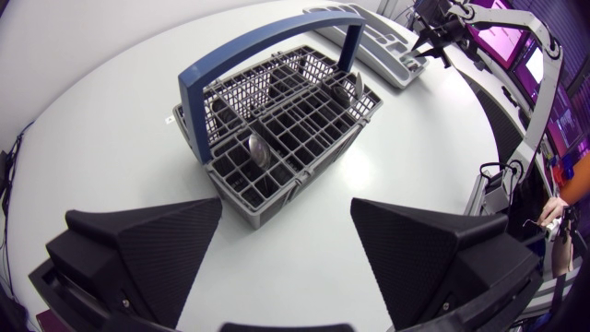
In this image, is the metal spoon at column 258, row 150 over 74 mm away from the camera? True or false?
True
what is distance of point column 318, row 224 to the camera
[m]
Around 0.280 m
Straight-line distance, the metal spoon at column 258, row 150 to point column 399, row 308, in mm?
Around 143 mm
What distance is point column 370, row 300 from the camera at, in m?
Around 0.227 m
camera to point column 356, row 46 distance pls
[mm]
Around 227 mm
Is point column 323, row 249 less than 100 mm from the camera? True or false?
False
